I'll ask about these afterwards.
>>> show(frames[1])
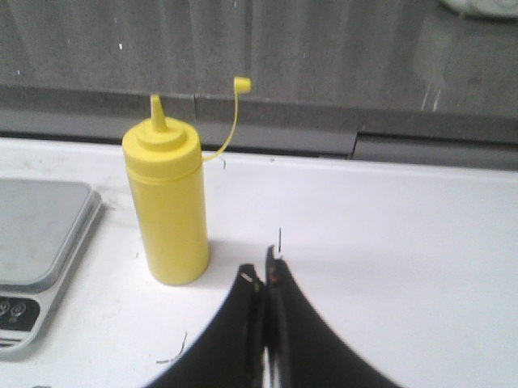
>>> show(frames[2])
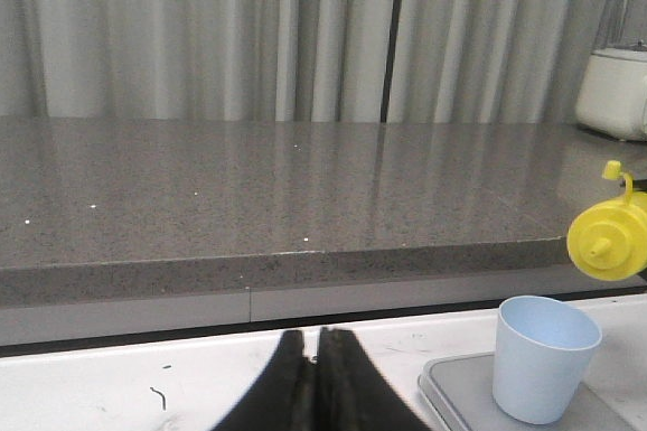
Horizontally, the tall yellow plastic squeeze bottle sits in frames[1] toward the left.
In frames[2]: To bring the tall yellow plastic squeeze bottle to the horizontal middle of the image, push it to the left.
